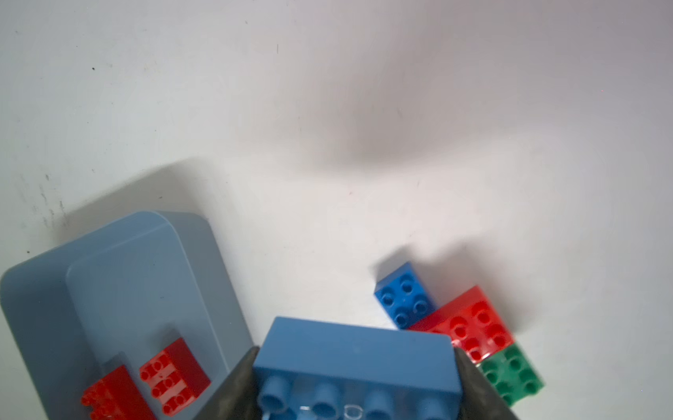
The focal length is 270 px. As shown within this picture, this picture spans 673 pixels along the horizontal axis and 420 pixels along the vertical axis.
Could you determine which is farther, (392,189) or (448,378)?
(392,189)

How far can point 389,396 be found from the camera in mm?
75

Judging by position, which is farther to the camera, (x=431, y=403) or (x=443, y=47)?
(x=443, y=47)

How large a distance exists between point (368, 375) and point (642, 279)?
218mm

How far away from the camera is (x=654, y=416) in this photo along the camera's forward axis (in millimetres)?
173

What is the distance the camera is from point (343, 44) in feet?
0.64

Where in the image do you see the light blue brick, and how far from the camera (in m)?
(358, 356), 0.082 m

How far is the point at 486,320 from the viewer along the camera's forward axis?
0.513 ft

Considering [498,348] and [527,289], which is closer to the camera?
[498,348]

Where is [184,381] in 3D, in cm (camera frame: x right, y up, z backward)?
(-12.6, -13.3, -23.1)

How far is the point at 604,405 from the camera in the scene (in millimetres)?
179

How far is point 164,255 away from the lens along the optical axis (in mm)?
247

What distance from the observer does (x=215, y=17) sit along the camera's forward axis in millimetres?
216

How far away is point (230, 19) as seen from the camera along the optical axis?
0.21 m

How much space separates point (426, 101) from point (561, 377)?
21.4 cm

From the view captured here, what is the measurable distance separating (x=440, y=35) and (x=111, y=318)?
1.201 feet

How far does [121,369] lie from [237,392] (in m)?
0.28

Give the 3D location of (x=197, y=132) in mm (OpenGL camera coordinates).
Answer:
(-114, 60, -229)
